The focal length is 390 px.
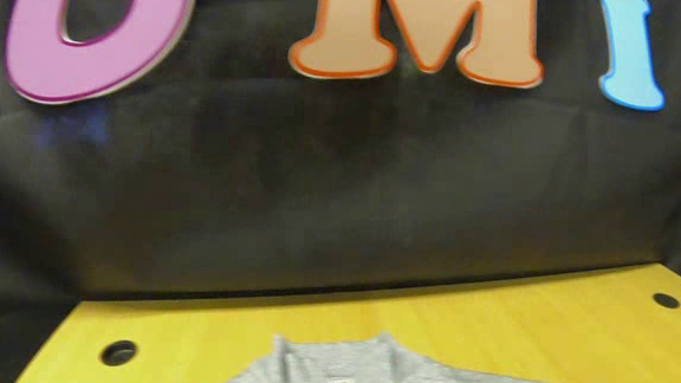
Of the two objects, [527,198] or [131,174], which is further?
[527,198]

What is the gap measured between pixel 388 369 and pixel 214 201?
11.62 inches

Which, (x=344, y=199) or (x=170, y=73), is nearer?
(x=170, y=73)

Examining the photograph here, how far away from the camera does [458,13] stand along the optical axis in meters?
0.415

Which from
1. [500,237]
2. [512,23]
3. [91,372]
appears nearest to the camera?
[91,372]

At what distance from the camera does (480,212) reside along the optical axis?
1.604ft

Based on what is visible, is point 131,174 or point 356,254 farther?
point 356,254

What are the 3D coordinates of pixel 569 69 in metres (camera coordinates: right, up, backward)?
(0.320, 0.223, -0.457)

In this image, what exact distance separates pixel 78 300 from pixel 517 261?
677mm

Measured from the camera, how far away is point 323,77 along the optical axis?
417mm

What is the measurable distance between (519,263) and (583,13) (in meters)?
0.474

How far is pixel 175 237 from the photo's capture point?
0.447 m

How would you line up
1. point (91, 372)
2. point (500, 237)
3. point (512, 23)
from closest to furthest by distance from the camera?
point (91, 372) → point (512, 23) → point (500, 237)

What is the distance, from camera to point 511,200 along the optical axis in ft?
1.612

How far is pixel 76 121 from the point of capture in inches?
14.30

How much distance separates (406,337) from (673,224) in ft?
2.154

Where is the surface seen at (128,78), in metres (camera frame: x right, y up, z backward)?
(-0.238, 0.156, -0.364)

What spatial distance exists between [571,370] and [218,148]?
49.9 cm

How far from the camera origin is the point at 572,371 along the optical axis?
1.045 ft

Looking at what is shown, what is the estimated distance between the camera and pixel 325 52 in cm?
40.7

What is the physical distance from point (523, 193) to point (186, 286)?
49.2cm

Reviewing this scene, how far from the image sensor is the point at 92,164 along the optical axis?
1.275 feet

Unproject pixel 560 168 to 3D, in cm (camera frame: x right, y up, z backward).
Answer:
(32.0, 5.2, -49.1)
